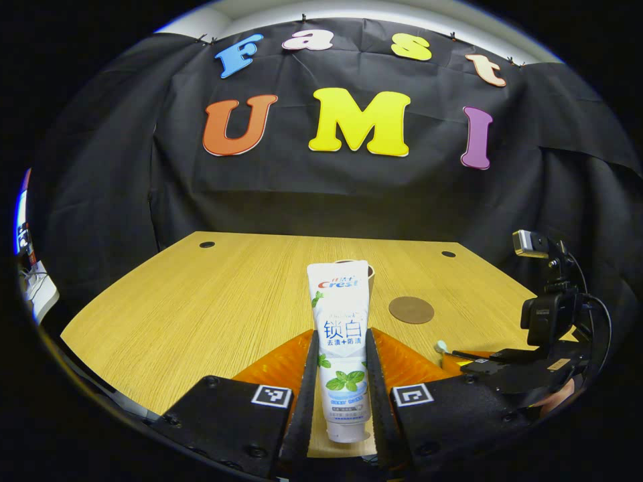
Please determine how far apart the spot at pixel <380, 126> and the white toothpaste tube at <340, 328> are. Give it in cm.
Approx. 72.4cm.
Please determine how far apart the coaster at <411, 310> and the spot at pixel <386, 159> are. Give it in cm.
Approx. 55.2cm.
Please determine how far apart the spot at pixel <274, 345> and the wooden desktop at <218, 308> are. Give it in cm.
Approx. 13.9cm.
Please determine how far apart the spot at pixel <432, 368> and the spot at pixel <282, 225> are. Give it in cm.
Approx. 71.3cm.
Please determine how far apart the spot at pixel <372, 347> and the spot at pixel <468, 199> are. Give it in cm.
Approx. 80.1cm.
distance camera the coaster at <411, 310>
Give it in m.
Approx. 0.350m.
